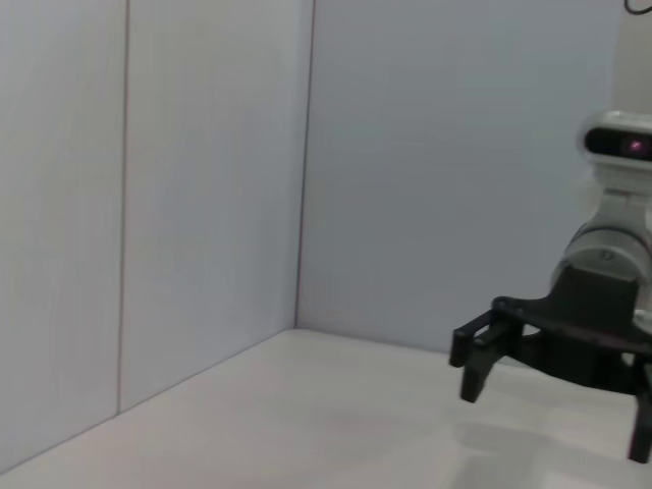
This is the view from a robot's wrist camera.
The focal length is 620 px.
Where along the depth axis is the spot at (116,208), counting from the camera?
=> ~54.1 cm
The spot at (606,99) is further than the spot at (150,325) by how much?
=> ~15.0 cm
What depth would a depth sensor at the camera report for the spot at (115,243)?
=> ~54.5 cm
